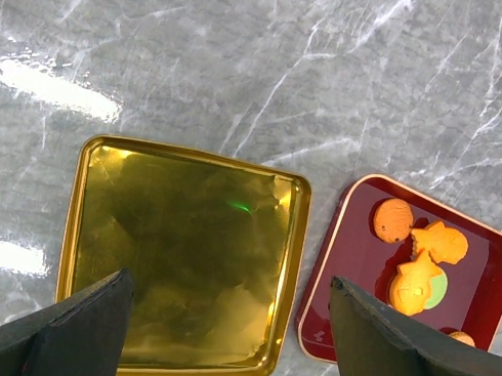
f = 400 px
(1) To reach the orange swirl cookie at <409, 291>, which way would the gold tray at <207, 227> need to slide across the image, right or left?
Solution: Right
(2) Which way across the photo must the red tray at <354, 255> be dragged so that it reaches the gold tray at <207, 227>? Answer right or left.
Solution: Left
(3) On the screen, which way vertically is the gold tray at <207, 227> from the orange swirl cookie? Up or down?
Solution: Up
